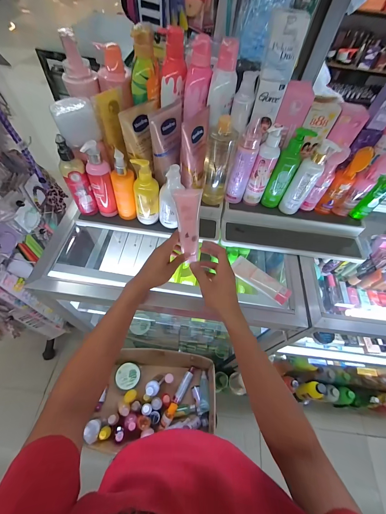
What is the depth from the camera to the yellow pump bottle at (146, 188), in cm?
51.7
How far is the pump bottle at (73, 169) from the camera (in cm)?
50.8
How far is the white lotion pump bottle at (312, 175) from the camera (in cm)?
51.5
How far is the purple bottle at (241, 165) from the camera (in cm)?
51.4
